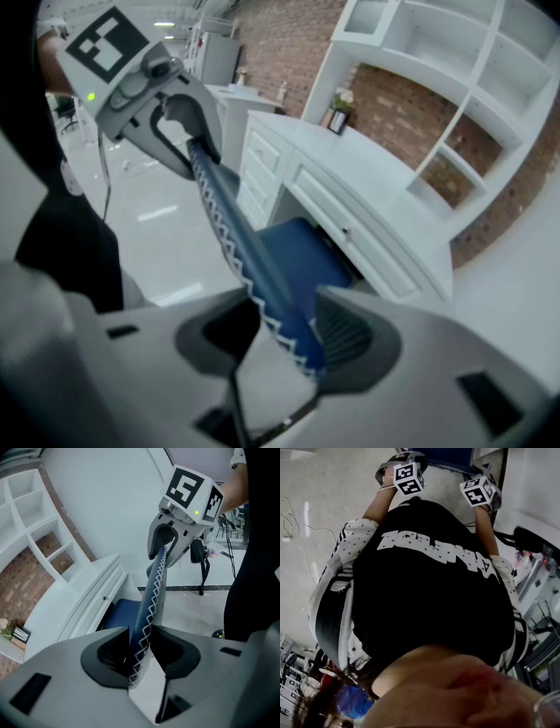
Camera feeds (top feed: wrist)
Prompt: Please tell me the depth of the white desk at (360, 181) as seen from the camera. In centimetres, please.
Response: The depth is 38.8 centimetres.

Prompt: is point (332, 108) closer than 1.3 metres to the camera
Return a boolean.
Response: true

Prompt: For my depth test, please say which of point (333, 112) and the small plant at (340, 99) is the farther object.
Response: Point (333, 112) is the more distant one.

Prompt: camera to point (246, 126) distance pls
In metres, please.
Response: It's roughly 1.168 metres from the lens.

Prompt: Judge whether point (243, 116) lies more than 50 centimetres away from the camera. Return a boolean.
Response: true

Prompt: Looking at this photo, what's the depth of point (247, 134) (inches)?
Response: Close to 26.4 inches.

